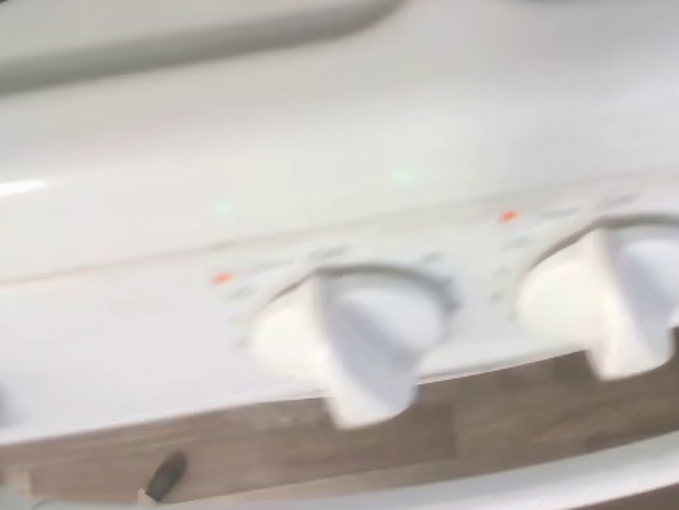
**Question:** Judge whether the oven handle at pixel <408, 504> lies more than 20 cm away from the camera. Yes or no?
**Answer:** Yes

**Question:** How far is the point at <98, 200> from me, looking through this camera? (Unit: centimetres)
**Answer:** 20.2 cm

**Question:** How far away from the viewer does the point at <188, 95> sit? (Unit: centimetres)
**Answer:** 19.7 cm

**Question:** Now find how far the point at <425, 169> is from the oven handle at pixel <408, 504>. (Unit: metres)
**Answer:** 0.169 m

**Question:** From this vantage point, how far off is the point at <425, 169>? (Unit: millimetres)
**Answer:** 201 mm

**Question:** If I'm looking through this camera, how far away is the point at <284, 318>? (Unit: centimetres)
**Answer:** 23.3 cm

